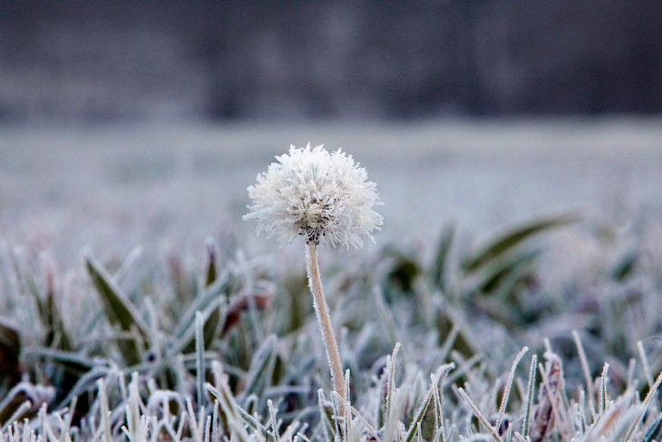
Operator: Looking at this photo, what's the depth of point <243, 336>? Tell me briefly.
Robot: Somewhere near 35.8 cm.
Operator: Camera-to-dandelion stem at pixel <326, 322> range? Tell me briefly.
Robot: It's about 25.5 cm away.
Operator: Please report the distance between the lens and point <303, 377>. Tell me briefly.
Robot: Looks like 34.5 cm.
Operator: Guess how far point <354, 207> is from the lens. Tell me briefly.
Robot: It's about 24.5 cm away.
